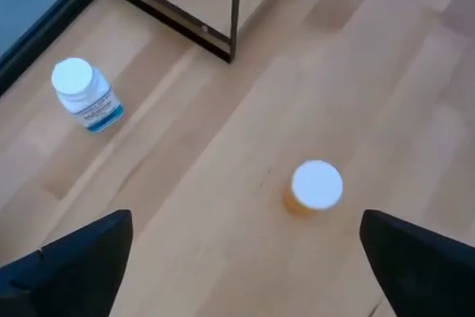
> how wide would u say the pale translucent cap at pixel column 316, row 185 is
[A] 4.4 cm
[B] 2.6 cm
A
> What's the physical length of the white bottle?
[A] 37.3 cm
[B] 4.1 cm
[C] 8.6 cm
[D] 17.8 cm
C
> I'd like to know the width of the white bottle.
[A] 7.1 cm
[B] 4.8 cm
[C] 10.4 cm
B
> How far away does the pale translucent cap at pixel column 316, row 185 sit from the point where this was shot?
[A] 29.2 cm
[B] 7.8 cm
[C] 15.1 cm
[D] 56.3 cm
A
